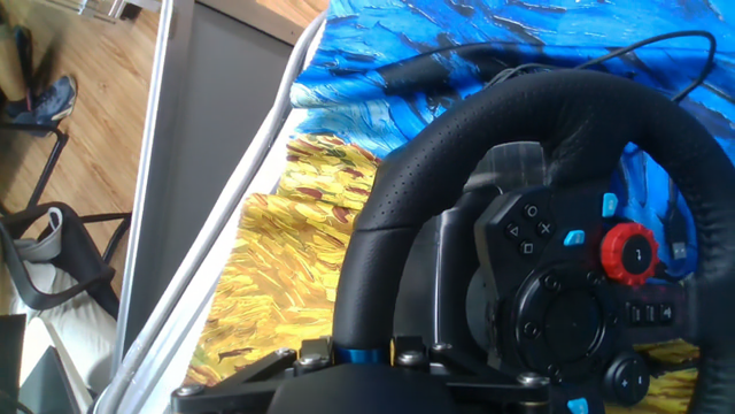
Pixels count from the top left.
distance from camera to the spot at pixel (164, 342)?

0.677m

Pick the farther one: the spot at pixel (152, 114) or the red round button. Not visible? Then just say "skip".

the spot at pixel (152, 114)

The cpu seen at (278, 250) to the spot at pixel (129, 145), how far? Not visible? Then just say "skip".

skip

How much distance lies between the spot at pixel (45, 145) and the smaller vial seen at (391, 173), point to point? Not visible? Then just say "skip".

skip

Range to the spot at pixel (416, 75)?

0.503m

